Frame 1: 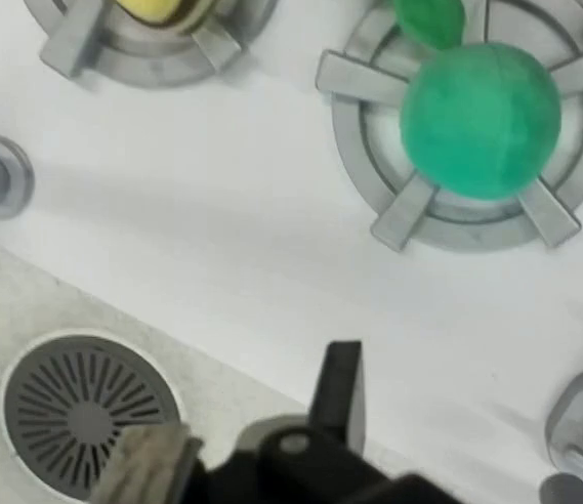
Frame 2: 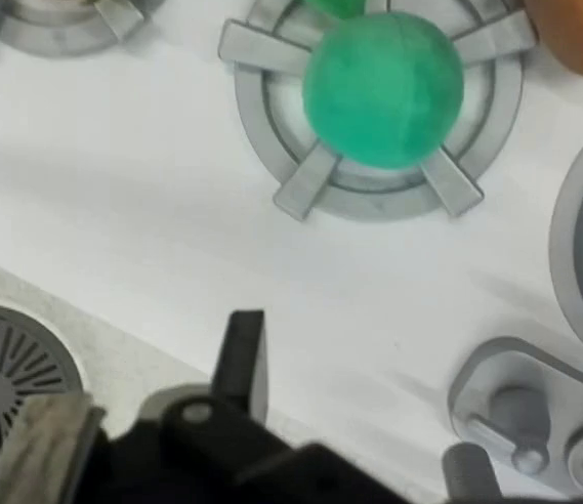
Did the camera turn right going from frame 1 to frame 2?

yes

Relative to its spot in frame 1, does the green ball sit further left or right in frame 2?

left

